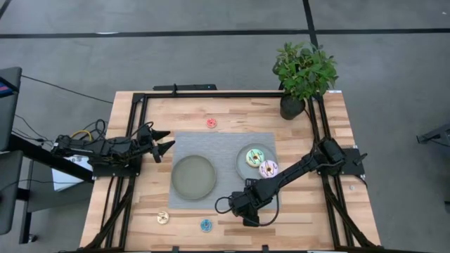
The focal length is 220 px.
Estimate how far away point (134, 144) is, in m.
0.861
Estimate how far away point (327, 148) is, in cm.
68.0
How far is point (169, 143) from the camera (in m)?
0.888
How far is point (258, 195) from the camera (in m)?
0.730
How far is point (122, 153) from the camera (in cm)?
79.1
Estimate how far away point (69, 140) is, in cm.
86.1
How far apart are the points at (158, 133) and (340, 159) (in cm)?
67.9
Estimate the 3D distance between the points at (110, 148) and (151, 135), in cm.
16.0
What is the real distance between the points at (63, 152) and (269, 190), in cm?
81.2
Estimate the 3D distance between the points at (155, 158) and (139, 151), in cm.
8.1
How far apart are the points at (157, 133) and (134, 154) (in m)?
0.125
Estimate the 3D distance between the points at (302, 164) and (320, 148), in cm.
8.1
